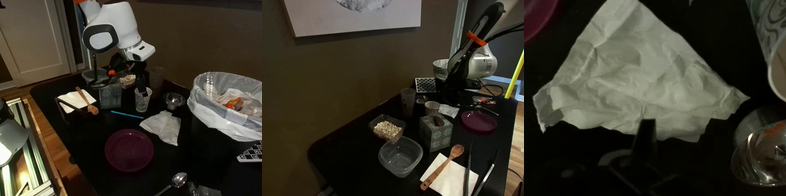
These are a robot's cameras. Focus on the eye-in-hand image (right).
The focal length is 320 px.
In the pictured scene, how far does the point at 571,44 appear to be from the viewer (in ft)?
1.026

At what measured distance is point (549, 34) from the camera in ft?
1.000

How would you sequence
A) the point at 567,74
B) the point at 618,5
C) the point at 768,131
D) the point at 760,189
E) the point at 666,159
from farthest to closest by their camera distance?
the point at 760,189 → the point at 666,159 → the point at 768,131 → the point at 567,74 → the point at 618,5

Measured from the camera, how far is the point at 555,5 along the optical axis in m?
0.260

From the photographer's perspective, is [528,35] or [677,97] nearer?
[528,35]

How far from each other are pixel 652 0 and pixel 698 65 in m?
0.078

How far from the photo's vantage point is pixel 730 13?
0.971 ft

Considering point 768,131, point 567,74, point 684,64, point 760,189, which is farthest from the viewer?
point 760,189

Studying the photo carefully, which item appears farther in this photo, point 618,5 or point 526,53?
point 526,53

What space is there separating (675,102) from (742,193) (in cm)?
25.6

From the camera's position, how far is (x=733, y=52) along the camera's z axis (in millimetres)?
326

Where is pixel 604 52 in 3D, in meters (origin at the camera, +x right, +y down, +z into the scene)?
(-0.047, -0.043, 0.305)

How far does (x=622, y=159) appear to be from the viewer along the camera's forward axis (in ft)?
0.382

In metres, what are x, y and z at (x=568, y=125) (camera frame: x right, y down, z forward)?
(-0.101, 0.033, 0.385)

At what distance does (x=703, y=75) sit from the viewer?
325 millimetres

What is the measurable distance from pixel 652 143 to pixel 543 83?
0.238 m

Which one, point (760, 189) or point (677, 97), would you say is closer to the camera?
point (677, 97)

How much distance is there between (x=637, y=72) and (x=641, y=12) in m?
0.074

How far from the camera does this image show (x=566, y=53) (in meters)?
0.319

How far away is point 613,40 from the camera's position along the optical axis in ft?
0.971

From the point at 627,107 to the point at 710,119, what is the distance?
10.4cm

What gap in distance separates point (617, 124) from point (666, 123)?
0.188 ft

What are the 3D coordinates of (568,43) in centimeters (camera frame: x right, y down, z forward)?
(-8.1, -5.1, 31.2)
